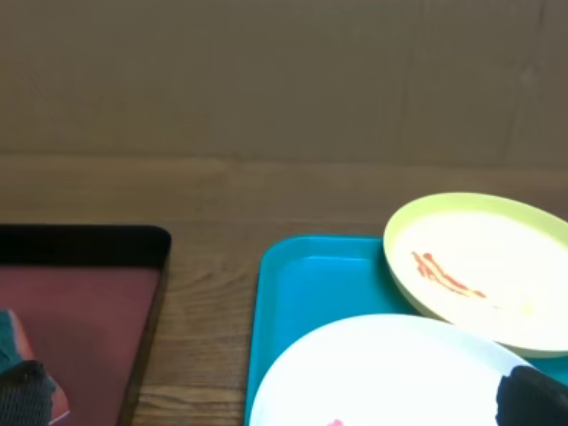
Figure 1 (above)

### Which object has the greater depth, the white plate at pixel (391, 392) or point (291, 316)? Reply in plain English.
Point (291, 316) is farther.

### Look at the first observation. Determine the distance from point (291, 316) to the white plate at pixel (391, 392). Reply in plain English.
Looks like 0.094 metres.

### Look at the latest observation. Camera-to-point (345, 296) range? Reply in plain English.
It's about 0.372 metres away.

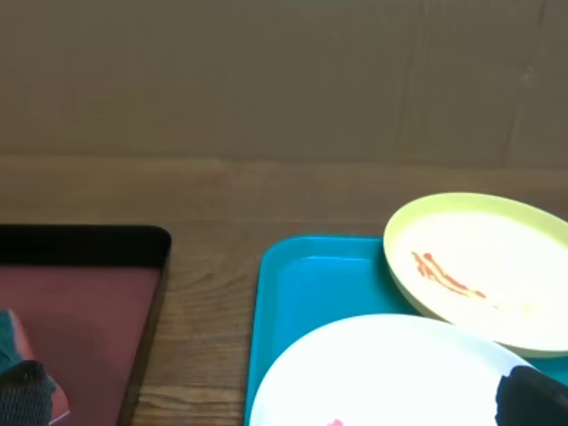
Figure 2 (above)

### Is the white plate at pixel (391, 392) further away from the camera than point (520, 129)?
no

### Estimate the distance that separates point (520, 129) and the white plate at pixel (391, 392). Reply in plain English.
About 0.464 metres.

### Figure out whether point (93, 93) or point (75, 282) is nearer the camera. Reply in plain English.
point (75, 282)

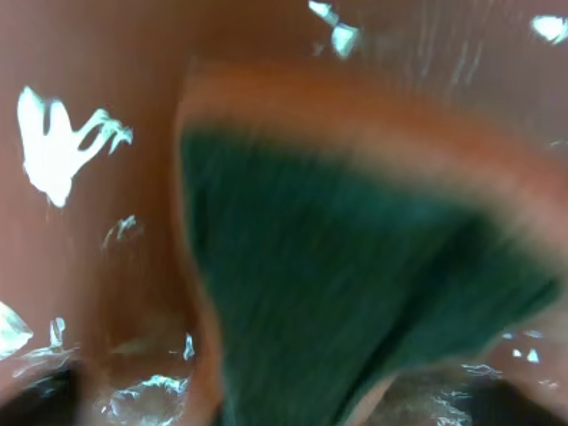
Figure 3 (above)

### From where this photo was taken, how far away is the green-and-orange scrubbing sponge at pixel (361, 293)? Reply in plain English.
About 0.079 metres from the camera.

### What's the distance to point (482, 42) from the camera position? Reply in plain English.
0.062 metres from the camera.

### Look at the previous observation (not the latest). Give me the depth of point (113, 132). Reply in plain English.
I'd estimate 0.617 metres.

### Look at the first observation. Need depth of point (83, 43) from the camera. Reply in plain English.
I'd say 0.563 metres.

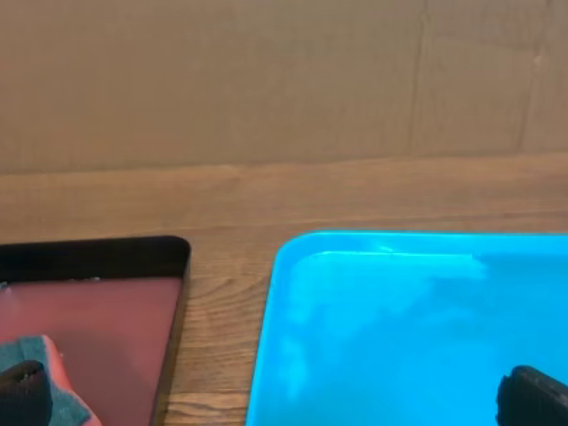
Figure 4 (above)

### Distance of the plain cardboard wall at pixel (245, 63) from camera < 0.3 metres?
no

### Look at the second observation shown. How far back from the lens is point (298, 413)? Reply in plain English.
About 0.268 metres.

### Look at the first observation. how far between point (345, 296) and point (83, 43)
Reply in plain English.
About 0.444 metres apart.

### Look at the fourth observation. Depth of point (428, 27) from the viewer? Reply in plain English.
It's about 0.554 metres away.

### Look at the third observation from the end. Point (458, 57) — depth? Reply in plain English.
About 0.573 metres.

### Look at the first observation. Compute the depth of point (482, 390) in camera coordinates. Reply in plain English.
0.288 metres, roughly.

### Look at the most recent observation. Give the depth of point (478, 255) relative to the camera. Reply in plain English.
Maybe 0.409 metres.

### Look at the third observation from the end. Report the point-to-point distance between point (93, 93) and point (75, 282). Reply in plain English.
About 0.311 metres.

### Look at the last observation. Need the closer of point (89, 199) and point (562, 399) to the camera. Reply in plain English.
point (562, 399)

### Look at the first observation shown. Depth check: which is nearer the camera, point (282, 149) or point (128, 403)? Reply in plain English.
Point (128, 403), it seems.

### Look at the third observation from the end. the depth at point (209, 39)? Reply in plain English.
The depth is 0.561 metres.

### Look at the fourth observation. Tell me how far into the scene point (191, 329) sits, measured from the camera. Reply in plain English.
It's 0.347 metres away.

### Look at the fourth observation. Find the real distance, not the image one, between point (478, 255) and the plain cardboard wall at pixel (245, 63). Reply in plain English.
It's about 0.349 metres.

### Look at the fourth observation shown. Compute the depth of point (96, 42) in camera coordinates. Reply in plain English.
The depth is 0.558 metres.

